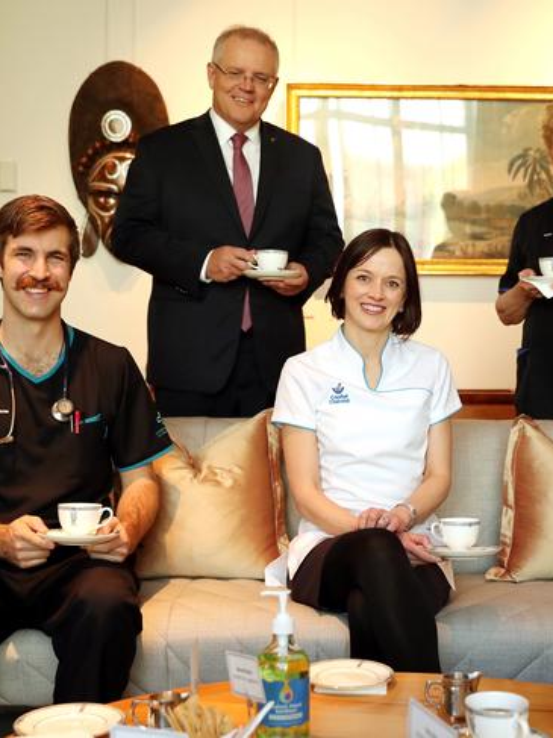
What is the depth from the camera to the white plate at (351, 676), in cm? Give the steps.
Edge pixels: (309, 676), (393, 676)
Actual span across the line of sight: about 14.1 cm
Span in pixels = 393 - 309 = 84 px
Focal length: about 1150 px
Distance from the camera = focal length * actual span / span in pixels = 1150 * 14.1 / 84 = 193.0 cm
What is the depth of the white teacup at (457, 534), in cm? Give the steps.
Edge pixels: (434, 531), (479, 531)
Actual span across the line of sight: about 9.7 cm
Span in pixels = 479 - 434 = 45 px
Distance from the camera = focal length * actual span / span in pixels = 1150 * 9.7 / 45 = 247.9 cm
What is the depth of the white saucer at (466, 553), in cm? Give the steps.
Edge pixels: (433, 552), (499, 552)
Actual span across the line of sight: about 14.1 cm
Span in pixels = 499 - 433 = 66 px
Distance from the camera = focal length * actual span / span in pixels = 1150 * 14.1 / 66 = 245.7 cm
